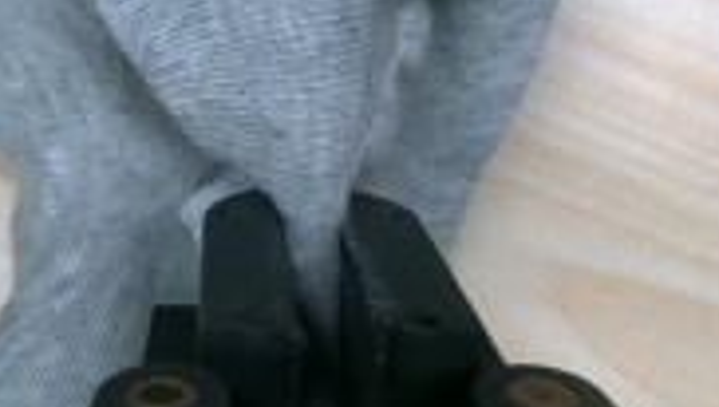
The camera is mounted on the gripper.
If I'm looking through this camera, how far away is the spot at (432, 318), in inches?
about 3.2 inches
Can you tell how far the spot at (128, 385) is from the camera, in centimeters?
about 7.2 centimeters
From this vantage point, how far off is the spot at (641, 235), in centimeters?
about 14.2 centimeters
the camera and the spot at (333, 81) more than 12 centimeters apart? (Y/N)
N
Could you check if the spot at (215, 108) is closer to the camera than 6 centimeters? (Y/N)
N
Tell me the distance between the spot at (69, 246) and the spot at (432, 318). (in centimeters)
about 5.1 centimeters
